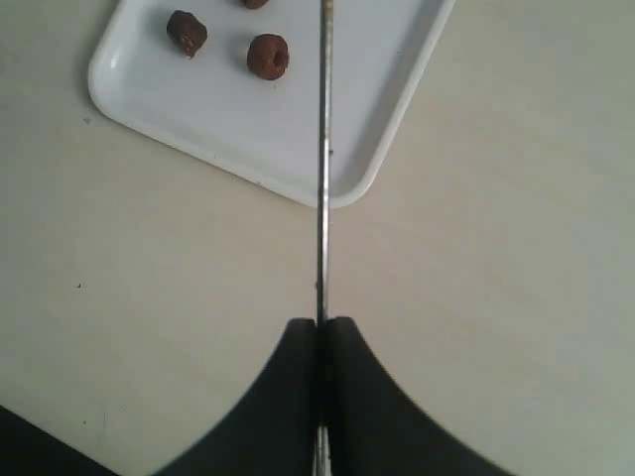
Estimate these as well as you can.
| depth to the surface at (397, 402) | 8.0 centimetres |
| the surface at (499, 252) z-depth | 28.4 centimetres |
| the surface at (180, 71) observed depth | 31.3 centimetres |
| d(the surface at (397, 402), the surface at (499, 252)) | 22.5 centimetres |
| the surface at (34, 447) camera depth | 30.2 centimetres |
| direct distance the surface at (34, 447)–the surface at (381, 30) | 33.4 centimetres |
